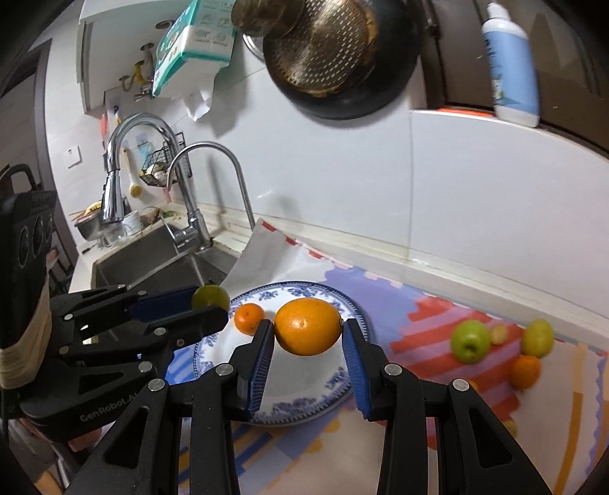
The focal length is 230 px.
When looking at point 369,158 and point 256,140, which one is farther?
point 256,140

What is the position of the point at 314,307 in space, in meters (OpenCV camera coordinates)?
(0.003, 0.023, 0.117)

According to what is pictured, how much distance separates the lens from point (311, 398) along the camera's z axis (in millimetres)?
200

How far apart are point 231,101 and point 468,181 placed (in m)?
0.444

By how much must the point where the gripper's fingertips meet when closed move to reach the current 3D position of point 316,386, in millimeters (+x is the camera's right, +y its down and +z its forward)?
(7, 89, 84)

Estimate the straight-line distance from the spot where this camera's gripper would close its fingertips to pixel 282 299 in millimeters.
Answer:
213

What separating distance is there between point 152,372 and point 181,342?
0.034 meters

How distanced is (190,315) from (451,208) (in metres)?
0.283

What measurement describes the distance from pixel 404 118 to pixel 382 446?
13.36 inches

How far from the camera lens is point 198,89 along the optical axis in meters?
0.322

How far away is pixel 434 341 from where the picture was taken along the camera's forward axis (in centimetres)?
24.0

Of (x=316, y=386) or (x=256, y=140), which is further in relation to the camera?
(x=256, y=140)

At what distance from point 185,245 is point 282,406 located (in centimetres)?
54.7

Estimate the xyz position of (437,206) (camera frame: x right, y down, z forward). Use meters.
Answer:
(0.158, -0.067, 0.249)

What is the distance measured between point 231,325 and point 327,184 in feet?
0.824

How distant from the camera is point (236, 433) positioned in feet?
0.588

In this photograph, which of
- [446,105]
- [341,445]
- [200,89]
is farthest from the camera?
[200,89]

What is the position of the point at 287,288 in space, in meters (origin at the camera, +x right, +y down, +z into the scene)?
(-0.031, 0.040, 0.350)

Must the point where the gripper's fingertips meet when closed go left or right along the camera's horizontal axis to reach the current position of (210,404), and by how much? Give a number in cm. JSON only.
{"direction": "left", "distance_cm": 3.1}

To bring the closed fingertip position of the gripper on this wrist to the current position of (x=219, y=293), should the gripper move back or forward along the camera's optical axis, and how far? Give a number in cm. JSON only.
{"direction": "forward", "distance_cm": 2.7}

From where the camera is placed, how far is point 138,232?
0.792 meters

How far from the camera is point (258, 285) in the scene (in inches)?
15.08

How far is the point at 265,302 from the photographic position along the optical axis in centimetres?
33.6

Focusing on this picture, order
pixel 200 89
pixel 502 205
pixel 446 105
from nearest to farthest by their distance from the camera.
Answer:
pixel 502 205 → pixel 446 105 → pixel 200 89

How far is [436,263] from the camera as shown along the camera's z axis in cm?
28.6

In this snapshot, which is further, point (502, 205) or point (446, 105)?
point (446, 105)

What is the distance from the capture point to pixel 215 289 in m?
0.157
